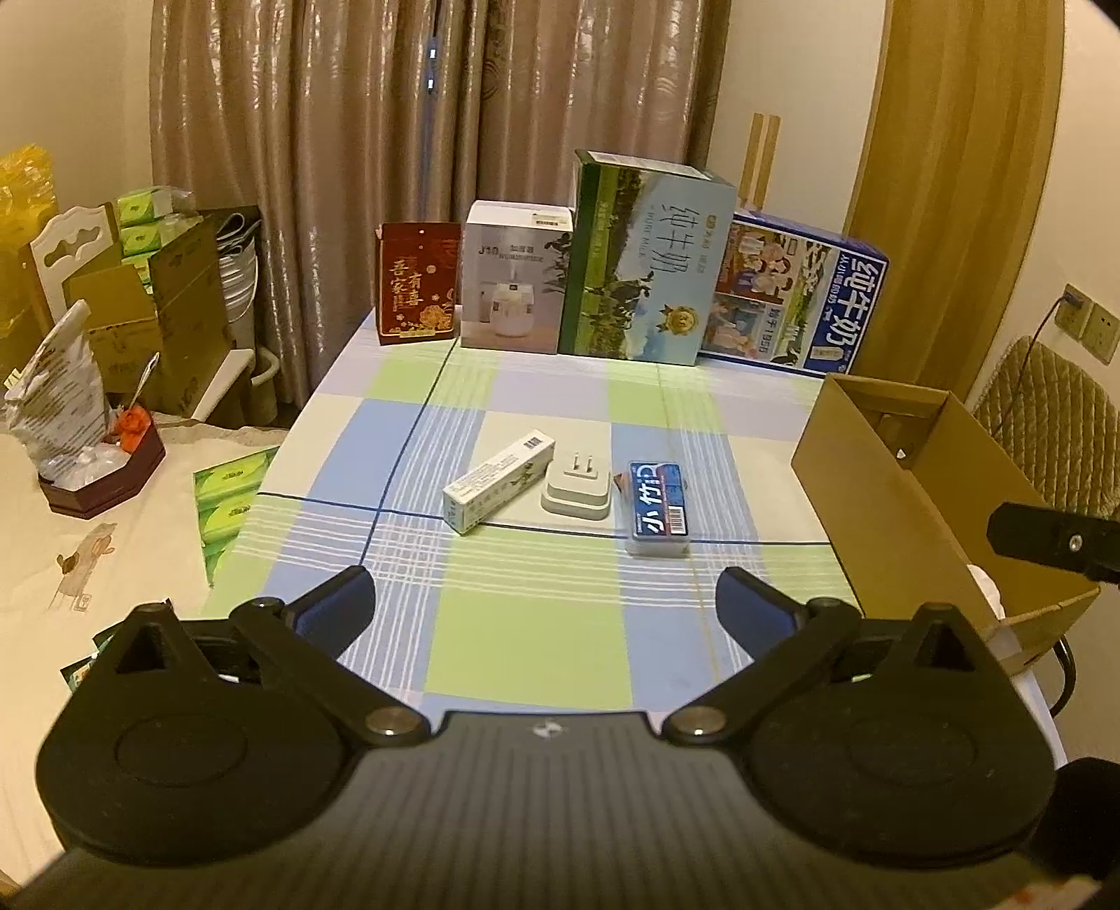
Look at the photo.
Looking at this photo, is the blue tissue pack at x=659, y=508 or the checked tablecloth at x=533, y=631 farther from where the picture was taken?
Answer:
the blue tissue pack
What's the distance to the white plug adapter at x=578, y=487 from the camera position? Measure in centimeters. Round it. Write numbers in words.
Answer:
forty-seven centimetres
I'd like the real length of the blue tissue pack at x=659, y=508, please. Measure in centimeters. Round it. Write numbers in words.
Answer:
nine centimetres
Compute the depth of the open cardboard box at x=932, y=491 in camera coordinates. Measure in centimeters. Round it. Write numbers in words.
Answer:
fifty-four centimetres
